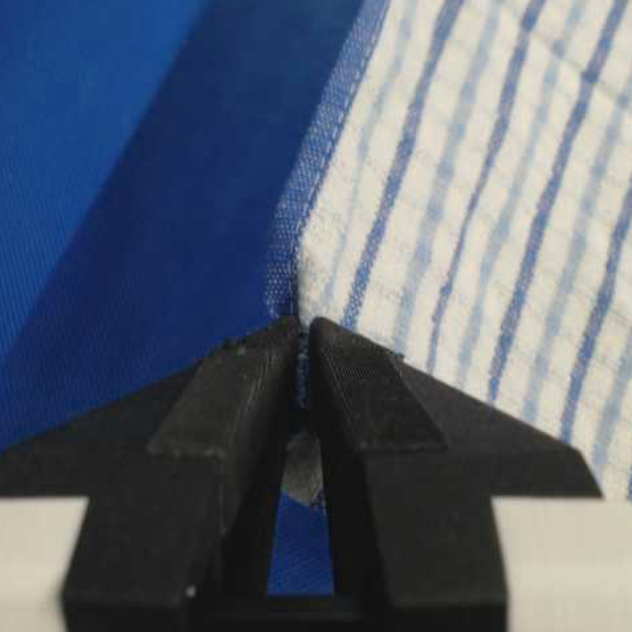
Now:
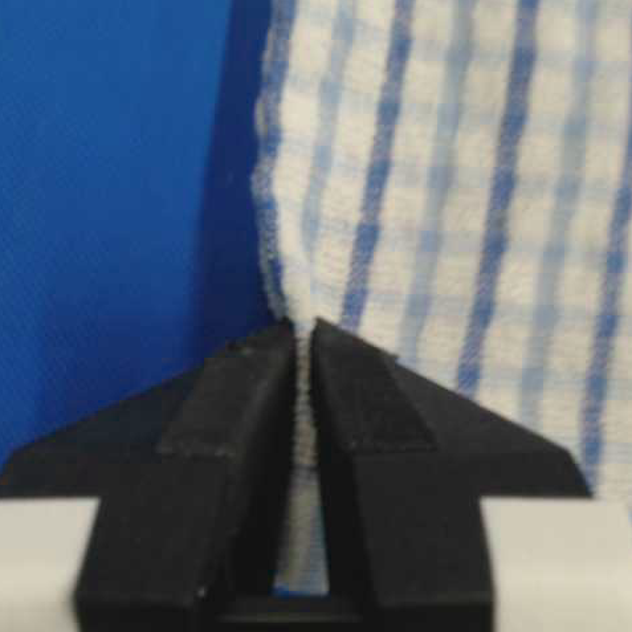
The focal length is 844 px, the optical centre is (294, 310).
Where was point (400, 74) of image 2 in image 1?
out of view
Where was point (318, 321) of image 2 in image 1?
moved
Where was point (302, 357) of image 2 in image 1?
moved
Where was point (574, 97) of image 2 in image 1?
out of view
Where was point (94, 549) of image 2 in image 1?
on the gripper
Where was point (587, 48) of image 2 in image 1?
out of view
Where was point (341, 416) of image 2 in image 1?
on the gripper
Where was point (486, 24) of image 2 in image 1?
out of view
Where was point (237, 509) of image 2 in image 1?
on the gripper
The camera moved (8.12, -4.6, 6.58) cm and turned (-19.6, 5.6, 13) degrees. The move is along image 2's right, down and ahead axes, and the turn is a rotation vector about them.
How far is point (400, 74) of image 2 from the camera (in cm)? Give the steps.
Same point in image 1: out of view, so can't triangulate
Depth ≈ 17.5 cm
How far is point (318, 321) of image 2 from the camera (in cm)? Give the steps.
Same point in image 1: it moved, so can't triangulate
Depth ≈ 15.3 cm
